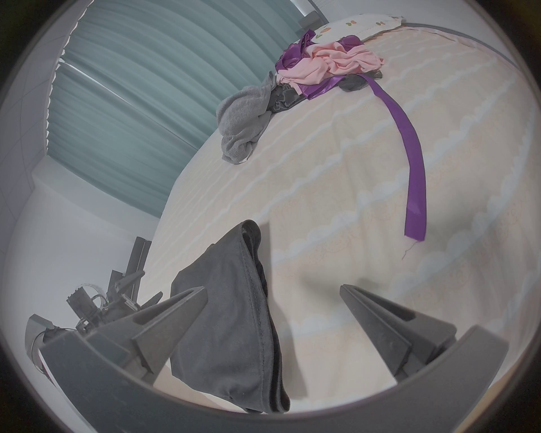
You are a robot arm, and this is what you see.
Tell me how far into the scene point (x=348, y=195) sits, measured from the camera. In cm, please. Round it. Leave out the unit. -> 14
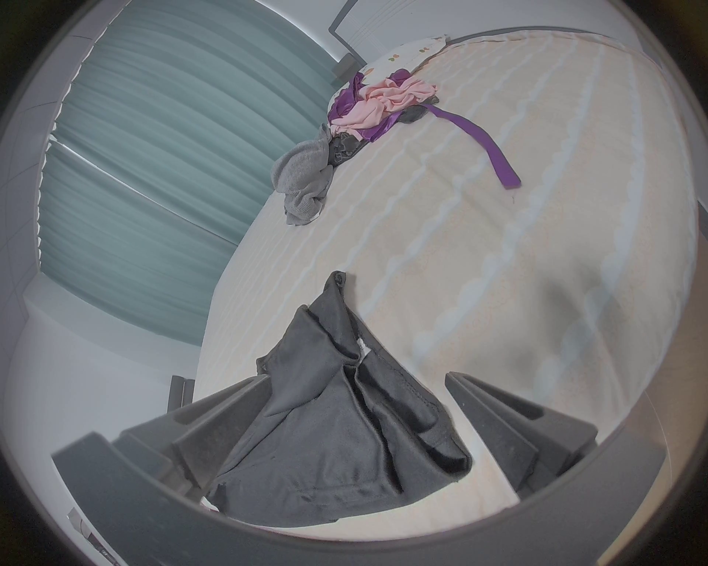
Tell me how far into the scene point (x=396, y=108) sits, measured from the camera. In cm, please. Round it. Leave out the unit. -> 32
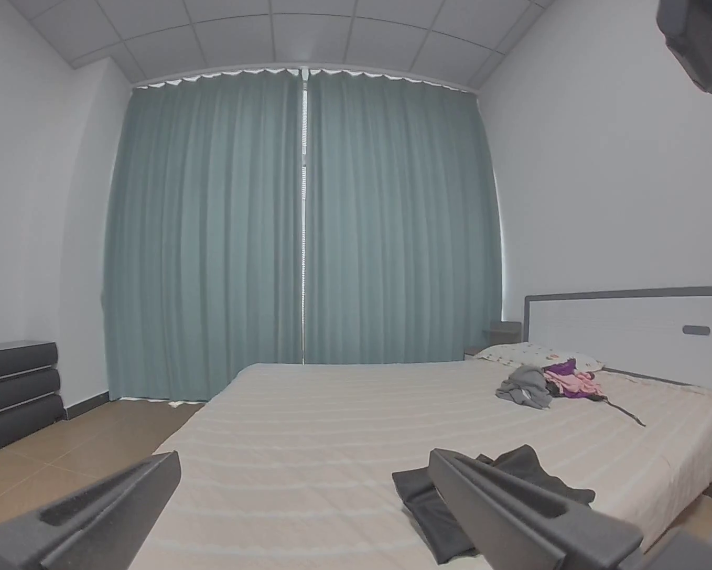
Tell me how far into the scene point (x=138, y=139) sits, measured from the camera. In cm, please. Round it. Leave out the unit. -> 176
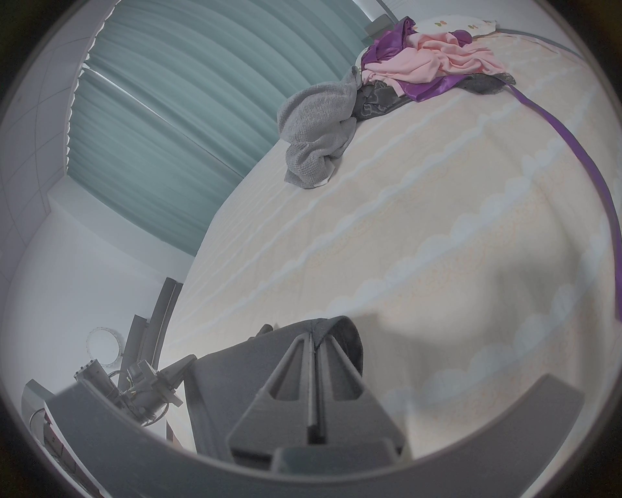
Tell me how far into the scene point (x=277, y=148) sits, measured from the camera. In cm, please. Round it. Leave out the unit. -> 82
